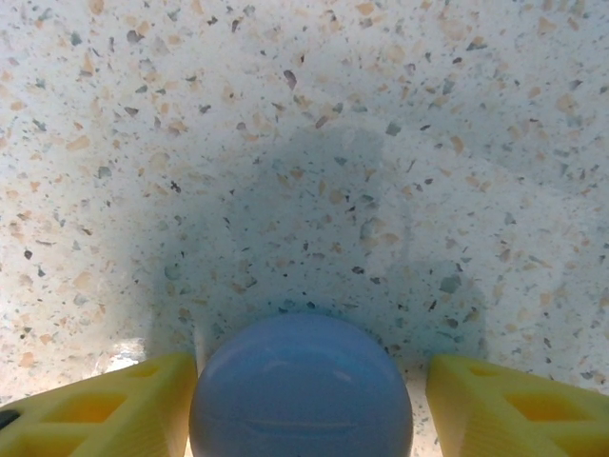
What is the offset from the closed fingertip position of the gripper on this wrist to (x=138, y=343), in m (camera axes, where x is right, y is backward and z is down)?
(-0.044, -0.001, -0.007)

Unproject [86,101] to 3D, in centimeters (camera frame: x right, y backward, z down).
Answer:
(-5.0, -8.5, -3.0)

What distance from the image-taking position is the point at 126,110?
0.278ft

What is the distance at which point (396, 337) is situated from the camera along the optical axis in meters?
0.092

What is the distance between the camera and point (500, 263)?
8.8 cm

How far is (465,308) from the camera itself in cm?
9.0

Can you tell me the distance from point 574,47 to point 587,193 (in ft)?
0.107

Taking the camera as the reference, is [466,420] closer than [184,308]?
Yes

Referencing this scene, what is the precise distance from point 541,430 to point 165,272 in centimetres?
8.1

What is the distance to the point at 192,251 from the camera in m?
0.090

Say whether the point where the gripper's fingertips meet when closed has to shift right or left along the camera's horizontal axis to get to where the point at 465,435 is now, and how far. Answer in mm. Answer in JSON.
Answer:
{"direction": "right", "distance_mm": 30}

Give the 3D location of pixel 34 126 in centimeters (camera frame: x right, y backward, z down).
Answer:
(-6.3, -8.6, -2.5)

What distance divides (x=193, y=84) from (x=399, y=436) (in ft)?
0.290

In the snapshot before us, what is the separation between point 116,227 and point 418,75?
7.8 cm

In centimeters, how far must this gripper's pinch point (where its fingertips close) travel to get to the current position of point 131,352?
4.6

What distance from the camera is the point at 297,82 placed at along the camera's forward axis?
8.3cm

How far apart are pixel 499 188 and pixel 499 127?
0.046ft

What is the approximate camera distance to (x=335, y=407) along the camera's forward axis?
7.5cm

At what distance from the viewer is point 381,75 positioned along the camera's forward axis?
3.24 inches

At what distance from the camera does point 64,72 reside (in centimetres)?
8.4

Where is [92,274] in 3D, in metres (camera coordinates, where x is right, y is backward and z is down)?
(-0.052, -0.091, 0.010)

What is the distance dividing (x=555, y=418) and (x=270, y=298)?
0.062 metres
